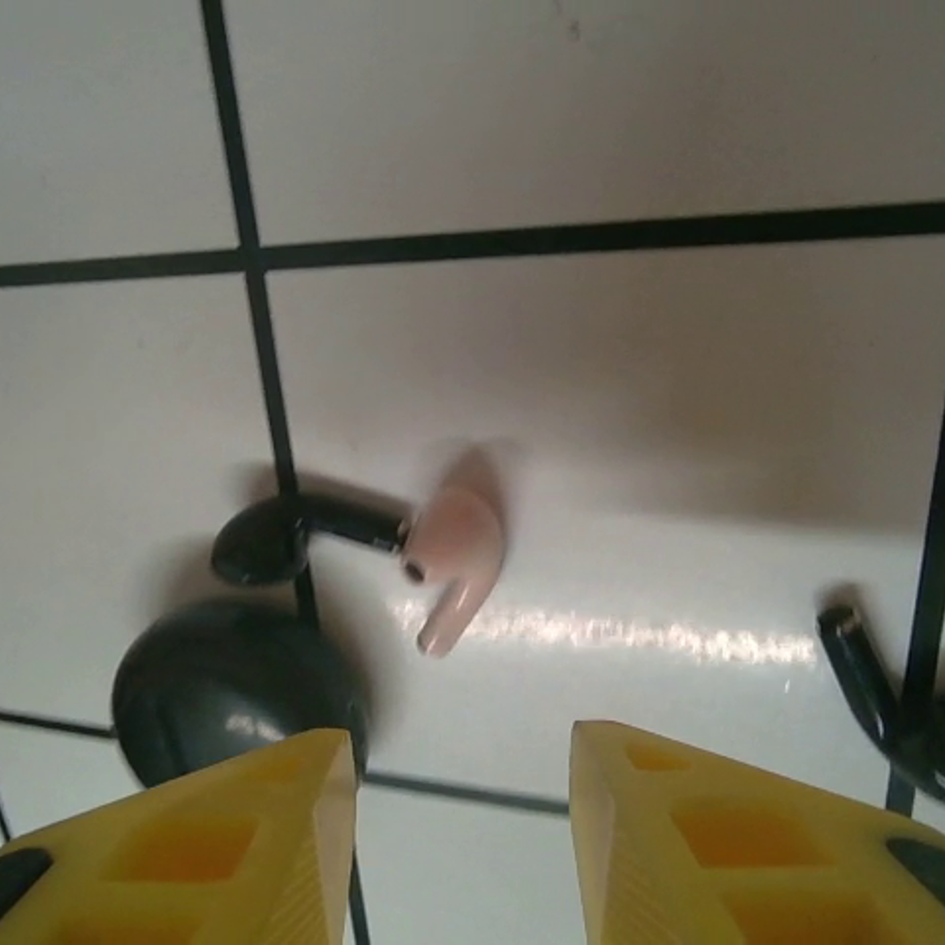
pre-approach end effector alignment for the black earbud at (306, 534) (cm; positive means left and up):
+2.6, +0.4
round black case visible:
yes
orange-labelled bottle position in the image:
no orange-labelled bottle in view
